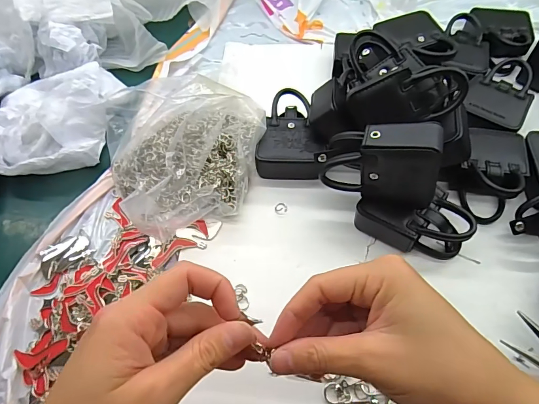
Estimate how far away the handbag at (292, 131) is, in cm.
40.9
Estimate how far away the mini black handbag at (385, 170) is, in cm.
32.2
